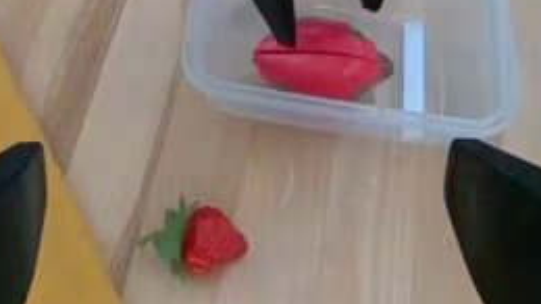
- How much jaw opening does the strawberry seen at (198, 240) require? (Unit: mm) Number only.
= 38
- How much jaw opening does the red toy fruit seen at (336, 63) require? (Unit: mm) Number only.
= 41
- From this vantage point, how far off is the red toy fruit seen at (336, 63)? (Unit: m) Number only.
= 0.351
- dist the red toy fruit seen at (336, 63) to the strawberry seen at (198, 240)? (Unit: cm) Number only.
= 11.5
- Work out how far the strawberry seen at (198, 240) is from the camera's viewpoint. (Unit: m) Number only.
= 0.319
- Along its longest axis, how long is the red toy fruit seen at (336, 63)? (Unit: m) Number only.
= 0.075
